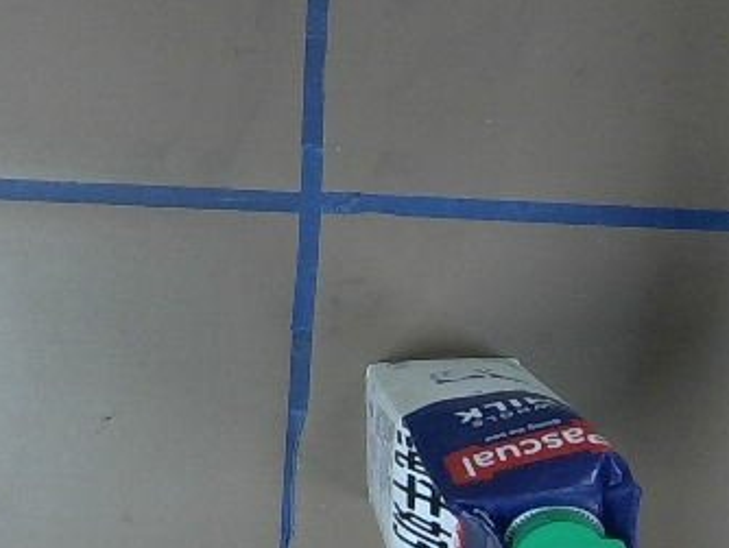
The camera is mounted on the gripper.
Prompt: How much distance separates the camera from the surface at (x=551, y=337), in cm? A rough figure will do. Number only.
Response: 50

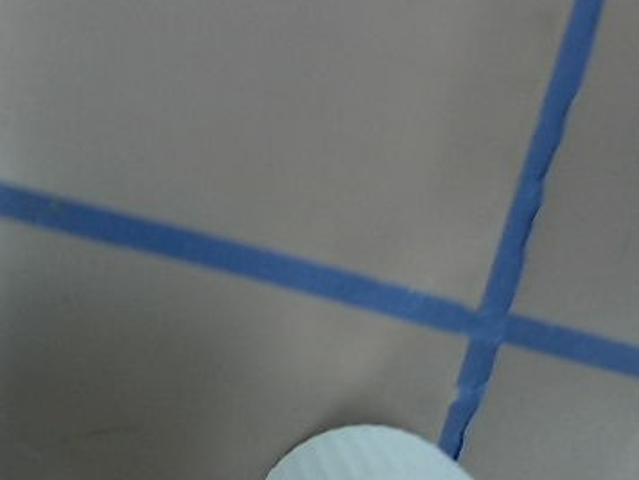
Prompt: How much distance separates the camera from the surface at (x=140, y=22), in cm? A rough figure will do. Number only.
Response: 25

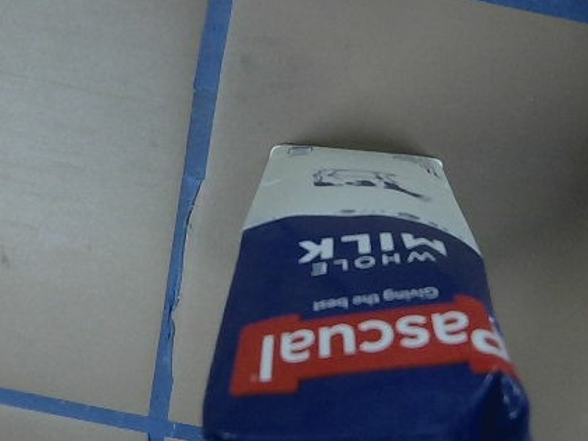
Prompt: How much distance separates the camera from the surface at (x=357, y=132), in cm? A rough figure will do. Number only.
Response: 28

